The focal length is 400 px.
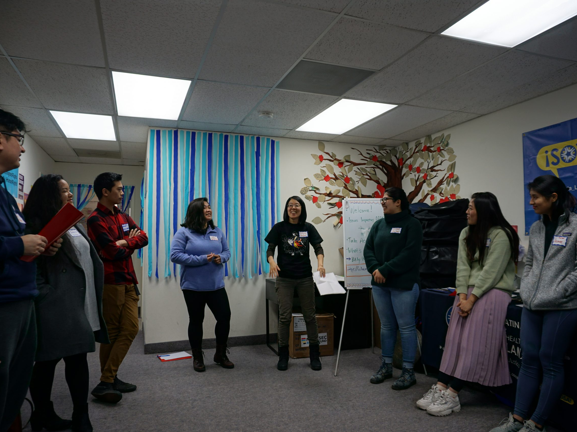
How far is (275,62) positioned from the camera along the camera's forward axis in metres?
2.75

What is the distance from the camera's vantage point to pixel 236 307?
4.52 meters

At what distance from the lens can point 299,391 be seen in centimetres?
298

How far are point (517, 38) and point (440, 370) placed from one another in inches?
86.4

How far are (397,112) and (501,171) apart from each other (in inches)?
43.9

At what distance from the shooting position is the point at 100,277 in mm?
2275

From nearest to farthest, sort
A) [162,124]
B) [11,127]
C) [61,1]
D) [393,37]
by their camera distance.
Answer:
[11,127] < [61,1] < [393,37] < [162,124]

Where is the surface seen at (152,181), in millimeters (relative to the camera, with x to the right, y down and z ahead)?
(-1471, -376, 4334)

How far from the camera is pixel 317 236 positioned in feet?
12.4

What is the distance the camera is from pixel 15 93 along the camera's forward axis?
3.34m

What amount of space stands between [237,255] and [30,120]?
8.28 feet

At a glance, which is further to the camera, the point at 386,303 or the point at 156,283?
the point at 156,283

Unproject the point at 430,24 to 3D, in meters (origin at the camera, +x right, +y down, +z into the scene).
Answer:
(0.82, -1.10, 2.27)

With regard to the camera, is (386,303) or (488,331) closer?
(488,331)

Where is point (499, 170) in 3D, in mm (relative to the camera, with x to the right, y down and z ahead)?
(1989, -427, 3689)

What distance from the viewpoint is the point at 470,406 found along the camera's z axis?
2.67m

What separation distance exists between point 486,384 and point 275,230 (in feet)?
6.77

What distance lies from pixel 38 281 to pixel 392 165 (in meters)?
4.23

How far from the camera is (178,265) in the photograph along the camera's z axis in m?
4.32

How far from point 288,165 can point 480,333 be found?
2951mm

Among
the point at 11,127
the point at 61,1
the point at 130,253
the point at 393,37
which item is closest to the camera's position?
the point at 11,127

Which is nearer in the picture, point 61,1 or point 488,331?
point 61,1

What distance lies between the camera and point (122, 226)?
2927 mm
